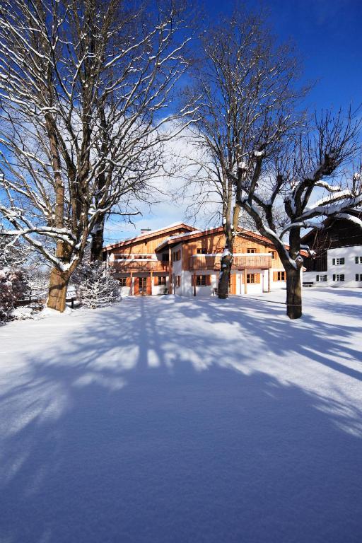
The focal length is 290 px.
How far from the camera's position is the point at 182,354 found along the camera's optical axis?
5938 millimetres

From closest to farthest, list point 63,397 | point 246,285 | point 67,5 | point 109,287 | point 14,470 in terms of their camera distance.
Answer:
point 14,470, point 63,397, point 67,5, point 109,287, point 246,285

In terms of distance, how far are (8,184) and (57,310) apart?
17.4 feet

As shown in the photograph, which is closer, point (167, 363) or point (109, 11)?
point (167, 363)

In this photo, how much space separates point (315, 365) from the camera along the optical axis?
5.03 meters

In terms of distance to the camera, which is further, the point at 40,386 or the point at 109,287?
the point at 109,287

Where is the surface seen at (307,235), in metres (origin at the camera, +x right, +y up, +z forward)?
(16.00, 4.50, 36.78)

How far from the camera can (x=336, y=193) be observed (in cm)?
1055

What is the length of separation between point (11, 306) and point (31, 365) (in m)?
6.99

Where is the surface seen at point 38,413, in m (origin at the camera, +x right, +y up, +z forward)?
(-1.59, -1.58, 3.26)

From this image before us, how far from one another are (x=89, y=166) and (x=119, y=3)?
20.2 feet

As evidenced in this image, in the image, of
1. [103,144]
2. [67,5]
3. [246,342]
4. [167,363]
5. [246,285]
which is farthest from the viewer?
[246,285]

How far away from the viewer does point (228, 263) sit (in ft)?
62.3

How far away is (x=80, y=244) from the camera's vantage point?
40.6ft

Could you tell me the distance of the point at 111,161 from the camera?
39.4ft

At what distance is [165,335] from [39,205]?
333 inches

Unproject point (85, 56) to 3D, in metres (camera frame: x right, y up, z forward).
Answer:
(-3.30, 7.40, 10.05)

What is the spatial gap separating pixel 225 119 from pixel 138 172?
745cm

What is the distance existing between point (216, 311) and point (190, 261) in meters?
11.7

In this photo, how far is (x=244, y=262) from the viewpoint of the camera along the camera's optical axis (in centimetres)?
2581

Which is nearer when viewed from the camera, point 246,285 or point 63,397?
point 63,397

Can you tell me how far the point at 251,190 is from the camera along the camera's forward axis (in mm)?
10797

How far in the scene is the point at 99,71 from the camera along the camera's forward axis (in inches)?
449
